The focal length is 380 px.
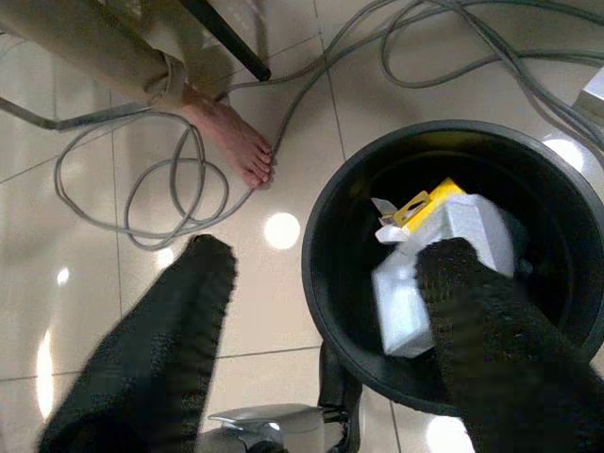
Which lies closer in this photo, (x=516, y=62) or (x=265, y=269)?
(x=516, y=62)

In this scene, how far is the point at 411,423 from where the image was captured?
0.526m

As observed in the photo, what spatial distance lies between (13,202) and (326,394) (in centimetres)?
100.3

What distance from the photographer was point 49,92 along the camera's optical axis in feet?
3.343

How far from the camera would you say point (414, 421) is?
1.724ft

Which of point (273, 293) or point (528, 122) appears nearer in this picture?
point (528, 122)

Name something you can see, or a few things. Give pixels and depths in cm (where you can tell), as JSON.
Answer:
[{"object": "white box", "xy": [415, 293]}, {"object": "yellow scrap", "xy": [422, 204], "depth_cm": 39.4}]

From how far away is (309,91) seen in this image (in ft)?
2.215

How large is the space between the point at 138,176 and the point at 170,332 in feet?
2.779

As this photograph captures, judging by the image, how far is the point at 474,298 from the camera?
7.3cm

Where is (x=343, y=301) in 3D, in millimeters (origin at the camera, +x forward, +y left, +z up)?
(419, -49, -88)

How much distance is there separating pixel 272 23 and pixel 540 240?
615 millimetres

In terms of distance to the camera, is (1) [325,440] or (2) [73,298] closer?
(1) [325,440]

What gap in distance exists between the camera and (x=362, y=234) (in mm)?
446

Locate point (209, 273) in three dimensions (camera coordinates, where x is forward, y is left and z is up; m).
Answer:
(0.080, 0.019, -0.011)

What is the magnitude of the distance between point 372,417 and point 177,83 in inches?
23.17

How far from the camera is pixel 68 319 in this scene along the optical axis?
0.886m

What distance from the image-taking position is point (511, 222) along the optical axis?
379 mm
